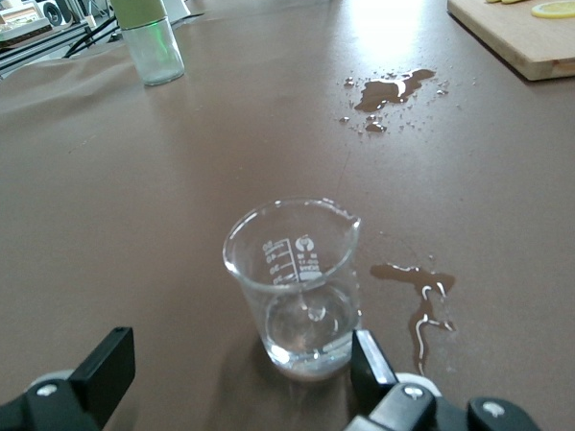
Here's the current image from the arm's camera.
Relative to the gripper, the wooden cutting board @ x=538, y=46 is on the right.
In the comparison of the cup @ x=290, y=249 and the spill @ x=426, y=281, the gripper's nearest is the cup.
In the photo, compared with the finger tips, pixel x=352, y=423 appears lower.
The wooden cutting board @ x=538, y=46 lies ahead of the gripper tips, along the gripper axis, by 7.7 inches.
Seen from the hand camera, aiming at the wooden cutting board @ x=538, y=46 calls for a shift up.
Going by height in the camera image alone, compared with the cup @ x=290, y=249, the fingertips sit lower.
